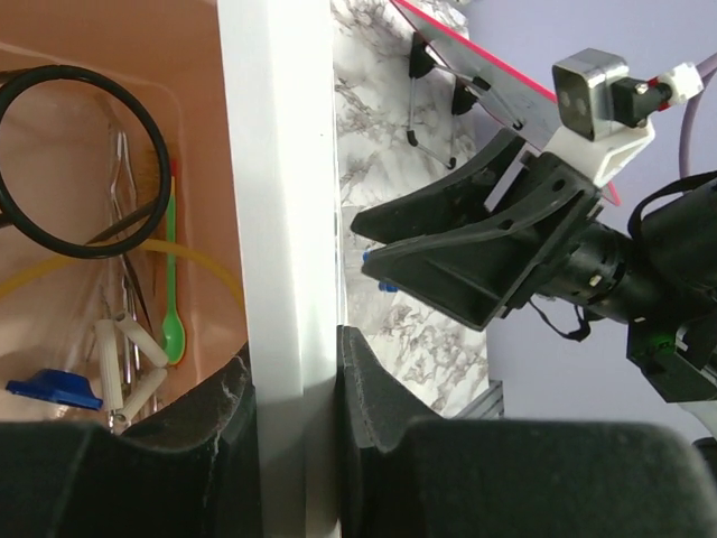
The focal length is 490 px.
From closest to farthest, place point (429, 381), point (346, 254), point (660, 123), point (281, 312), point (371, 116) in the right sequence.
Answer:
1. point (281, 312)
2. point (346, 254)
3. point (371, 116)
4. point (429, 381)
5. point (660, 123)

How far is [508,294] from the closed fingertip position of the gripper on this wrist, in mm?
164

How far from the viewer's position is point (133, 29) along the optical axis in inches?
10.47

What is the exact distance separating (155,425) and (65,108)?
31.9cm

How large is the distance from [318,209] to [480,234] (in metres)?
0.188

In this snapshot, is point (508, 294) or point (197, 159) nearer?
point (508, 294)

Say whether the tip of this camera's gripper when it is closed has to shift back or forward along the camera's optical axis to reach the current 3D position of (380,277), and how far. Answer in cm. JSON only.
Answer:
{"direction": "forward", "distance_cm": 13.2}

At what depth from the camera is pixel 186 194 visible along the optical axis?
343mm

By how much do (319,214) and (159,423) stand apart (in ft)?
0.152

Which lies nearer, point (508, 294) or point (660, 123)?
point (508, 294)

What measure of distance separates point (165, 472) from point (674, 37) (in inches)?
38.27

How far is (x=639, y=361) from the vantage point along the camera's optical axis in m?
0.335

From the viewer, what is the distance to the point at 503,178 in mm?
332

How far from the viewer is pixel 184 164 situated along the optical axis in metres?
0.342

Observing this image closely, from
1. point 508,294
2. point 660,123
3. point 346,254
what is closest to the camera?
point 508,294

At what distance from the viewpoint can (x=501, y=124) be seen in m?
0.943

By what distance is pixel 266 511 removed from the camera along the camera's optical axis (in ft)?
0.327

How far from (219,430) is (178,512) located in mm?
16

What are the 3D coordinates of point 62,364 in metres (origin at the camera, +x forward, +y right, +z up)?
(0.307, -0.196, -0.063)

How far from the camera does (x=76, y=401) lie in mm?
272

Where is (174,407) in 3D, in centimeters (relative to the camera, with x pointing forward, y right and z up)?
(8.3, -3.2, -2.4)

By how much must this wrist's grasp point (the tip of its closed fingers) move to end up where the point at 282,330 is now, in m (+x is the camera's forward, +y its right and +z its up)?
(-0.056, 0.001, 0.009)

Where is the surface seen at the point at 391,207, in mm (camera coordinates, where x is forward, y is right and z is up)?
(320, 21, 40)

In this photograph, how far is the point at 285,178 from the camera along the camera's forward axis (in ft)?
0.284

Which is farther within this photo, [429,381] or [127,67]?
[429,381]

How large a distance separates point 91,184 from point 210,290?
0.362ft

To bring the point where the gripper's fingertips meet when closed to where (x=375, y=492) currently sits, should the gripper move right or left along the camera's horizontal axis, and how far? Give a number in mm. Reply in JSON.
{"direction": "right", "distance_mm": 17}
